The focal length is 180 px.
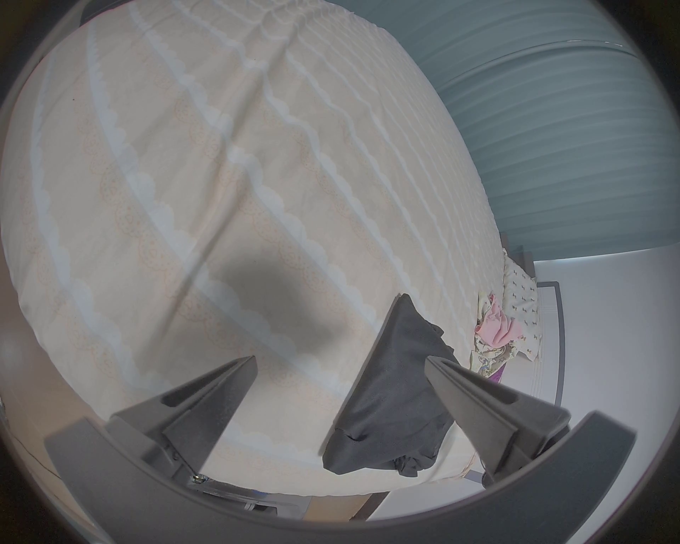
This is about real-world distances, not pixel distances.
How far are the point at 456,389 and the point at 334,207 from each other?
0.557 ft

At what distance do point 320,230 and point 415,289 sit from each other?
0.168m

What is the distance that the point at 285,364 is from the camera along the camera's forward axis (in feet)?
0.433

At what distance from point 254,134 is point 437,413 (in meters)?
0.455

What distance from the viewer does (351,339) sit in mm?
175

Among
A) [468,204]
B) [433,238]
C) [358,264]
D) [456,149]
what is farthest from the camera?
[456,149]

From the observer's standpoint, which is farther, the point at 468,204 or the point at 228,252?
the point at 468,204

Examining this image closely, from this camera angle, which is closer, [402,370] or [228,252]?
[228,252]

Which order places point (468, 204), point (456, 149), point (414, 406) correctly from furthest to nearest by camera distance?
point (456, 149) > point (468, 204) > point (414, 406)

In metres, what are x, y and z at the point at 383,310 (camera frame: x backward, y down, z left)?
(-0.208, 0.045, -0.051)

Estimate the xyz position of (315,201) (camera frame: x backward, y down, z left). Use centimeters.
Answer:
(-16.2, -6.5, 2.2)

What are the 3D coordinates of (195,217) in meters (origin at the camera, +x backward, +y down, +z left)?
(-0.099, -0.036, 0.095)

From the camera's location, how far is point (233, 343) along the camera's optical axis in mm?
111

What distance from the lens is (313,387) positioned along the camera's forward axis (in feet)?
0.474

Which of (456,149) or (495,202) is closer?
(456,149)

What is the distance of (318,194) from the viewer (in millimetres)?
164

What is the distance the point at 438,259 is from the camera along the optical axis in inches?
12.30

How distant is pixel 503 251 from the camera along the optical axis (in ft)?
3.679

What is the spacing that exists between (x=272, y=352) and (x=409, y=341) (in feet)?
0.529

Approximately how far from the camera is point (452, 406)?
0.205ft

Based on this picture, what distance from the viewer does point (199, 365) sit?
9.4 centimetres

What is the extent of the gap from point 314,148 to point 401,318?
20.8 centimetres

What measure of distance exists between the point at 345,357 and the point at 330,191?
0.163 meters
